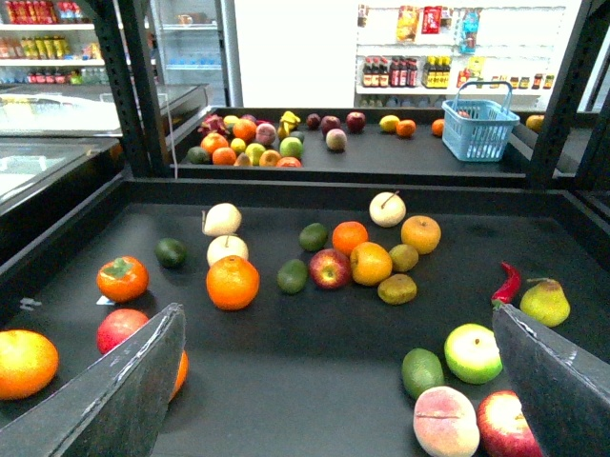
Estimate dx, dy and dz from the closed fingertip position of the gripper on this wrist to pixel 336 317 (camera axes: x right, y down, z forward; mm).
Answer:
(49, 129, 582)

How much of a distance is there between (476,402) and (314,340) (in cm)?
25.7

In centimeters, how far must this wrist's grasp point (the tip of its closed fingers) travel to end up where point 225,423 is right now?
49.2

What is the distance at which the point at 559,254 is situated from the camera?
0.83 meters

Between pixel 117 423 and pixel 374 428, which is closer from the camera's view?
pixel 117 423

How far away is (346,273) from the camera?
730mm

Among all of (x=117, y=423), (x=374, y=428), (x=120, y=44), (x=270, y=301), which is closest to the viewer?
(x=117, y=423)

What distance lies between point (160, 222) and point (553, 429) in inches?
39.67

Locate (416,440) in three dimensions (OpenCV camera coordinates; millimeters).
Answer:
(144, 268, 486)

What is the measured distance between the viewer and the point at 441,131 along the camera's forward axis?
155.3 cm

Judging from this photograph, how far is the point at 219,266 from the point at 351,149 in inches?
35.44

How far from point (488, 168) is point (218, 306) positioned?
3.351 ft

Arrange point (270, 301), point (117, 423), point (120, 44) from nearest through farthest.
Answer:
point (117, 423) → point (270, 301) → point (120, 44)

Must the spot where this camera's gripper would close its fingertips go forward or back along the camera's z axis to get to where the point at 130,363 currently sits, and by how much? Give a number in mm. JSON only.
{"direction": "back", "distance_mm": 25}

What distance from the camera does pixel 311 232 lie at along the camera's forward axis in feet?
2.79

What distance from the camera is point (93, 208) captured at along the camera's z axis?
930 mm

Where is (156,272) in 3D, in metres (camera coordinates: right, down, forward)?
(-0.315, 0.084, 0.804)

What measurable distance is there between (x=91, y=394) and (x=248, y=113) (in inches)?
69.78

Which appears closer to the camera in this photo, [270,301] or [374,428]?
[374,428]

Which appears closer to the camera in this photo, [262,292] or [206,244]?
[262,292]

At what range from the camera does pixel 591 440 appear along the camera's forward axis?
71 mm

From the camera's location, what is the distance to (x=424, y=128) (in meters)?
1.63

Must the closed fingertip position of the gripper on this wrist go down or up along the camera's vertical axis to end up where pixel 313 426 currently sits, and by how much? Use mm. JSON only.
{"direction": "down", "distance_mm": 239}

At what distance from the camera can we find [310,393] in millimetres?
553

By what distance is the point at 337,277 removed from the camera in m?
0.72

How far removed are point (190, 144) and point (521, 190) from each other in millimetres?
1095

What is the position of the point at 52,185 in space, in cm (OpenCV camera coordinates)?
(-59.3, -11.3, 88.5)
